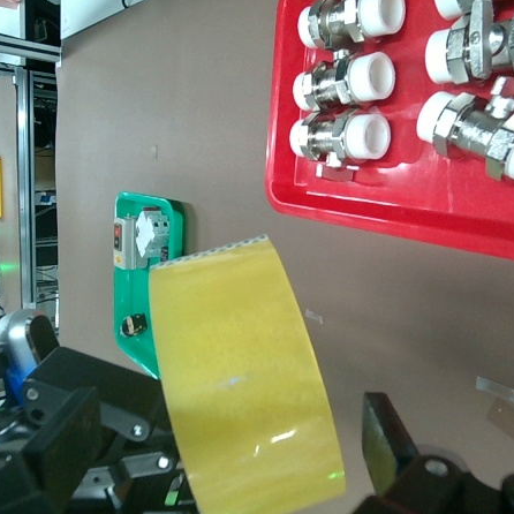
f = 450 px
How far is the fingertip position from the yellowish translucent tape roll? I estimate 0.4 inches.
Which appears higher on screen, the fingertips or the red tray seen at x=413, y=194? The red tray seen at x=413, y=194 is higher in the photo.
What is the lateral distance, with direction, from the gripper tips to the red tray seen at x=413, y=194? Estimate: 5.9 inches to the right.
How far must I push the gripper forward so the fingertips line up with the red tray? Around 10.0 inches to go.
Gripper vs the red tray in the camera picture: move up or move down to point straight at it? It's up.
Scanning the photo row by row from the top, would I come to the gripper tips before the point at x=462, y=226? No.
